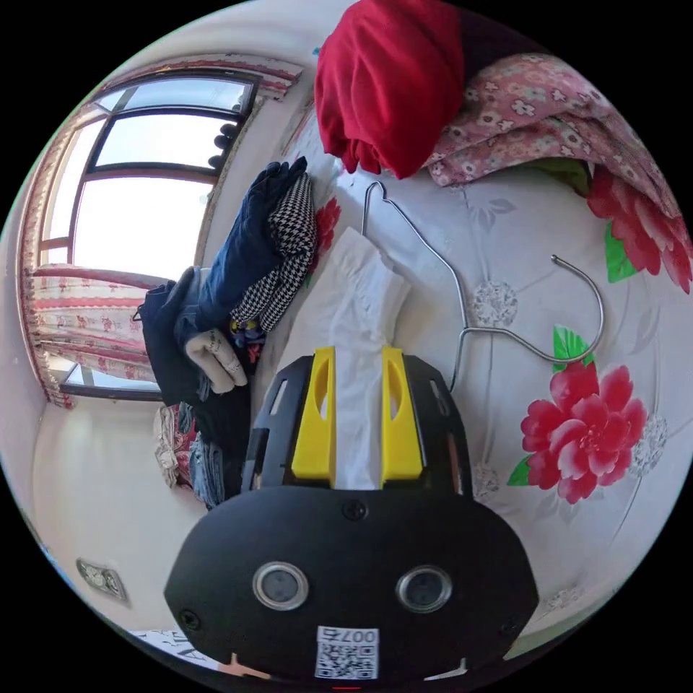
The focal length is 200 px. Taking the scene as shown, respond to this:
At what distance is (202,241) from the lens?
1326 millimetres

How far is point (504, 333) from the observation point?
0.383 feet

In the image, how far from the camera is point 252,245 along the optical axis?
0.864ft

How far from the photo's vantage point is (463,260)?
14.3 centimetres

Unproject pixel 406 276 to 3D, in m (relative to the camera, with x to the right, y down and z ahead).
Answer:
(0.060, -0.079, 0.193)

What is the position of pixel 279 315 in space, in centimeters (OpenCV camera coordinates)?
(-17.0, -9.5, 48.5)

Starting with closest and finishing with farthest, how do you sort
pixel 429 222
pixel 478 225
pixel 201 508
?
pixel 478 225 < pixel 429 222 < pixel 201 508

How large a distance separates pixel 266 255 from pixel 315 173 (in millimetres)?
402

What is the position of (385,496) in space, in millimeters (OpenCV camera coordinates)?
(11, 39, 47)

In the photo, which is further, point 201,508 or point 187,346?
point 201,508

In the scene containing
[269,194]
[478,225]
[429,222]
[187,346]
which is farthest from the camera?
[187,346]

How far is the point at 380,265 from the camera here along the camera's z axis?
0.216 meters

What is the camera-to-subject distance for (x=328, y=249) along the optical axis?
1.092ft

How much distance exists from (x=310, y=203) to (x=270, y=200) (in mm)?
121

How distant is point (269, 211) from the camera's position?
295 mm

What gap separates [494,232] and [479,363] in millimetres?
106

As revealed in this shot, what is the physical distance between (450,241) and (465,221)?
2.4 centimetres

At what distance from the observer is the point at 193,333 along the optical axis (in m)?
0.470

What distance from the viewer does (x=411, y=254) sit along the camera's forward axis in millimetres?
188

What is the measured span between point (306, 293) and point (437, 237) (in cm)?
28.6

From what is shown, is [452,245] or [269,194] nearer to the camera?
[452,245]

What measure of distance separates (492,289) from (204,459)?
1196 millimetres
